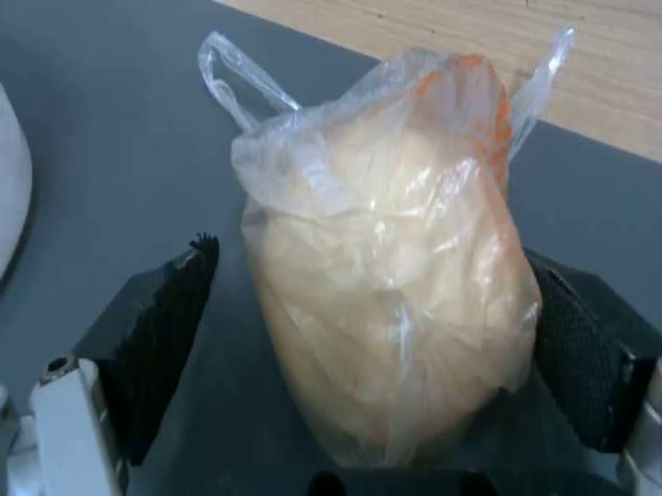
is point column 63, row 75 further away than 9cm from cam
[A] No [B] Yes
[B] Yes
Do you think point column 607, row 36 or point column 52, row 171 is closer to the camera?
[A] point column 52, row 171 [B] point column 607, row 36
[A] point column 52, row 171
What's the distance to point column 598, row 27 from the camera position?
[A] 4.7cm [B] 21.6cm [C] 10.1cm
[B] 21.6cm
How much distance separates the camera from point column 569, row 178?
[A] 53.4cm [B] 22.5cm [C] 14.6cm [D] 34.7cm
[C] 14.6cm
